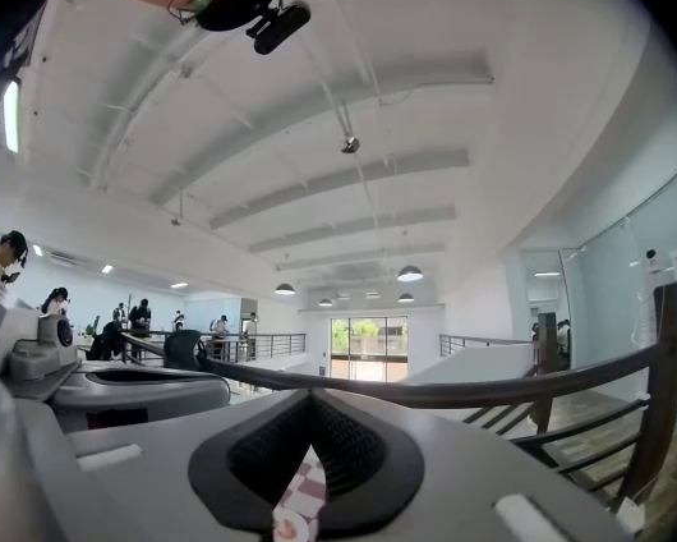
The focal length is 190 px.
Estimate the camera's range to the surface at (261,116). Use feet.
6.5
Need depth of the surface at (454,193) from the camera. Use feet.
11.5
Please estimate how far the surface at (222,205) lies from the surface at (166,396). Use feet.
14.5
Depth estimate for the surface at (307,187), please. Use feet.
11.1
